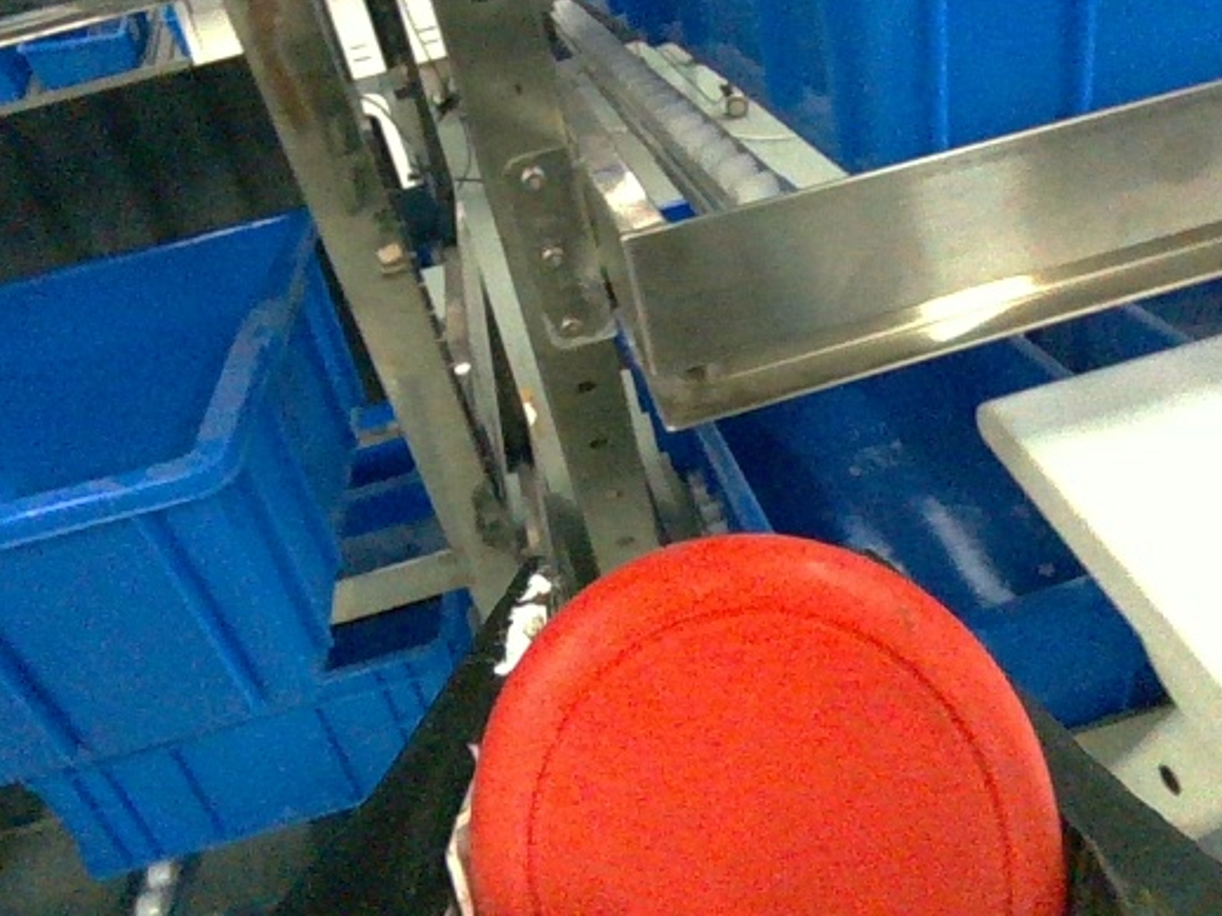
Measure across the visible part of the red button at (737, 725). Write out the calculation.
Real size ≈ 3.7 cm
Opposite edges: (488, 725), (1032, 725)
Apparent size = 1032 - 488 = 544 px
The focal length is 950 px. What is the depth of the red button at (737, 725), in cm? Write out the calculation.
Depth = focal length · real size / apparent size = 950 · 3.7 / 544 = 6.5 cm
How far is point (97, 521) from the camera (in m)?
0.404
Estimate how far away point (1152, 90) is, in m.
0.399
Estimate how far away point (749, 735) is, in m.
0.065
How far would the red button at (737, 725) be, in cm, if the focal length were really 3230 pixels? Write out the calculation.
Depth = focal length · real size / apparent size = 3230 · 3.7 / 544 = 22.0 cm
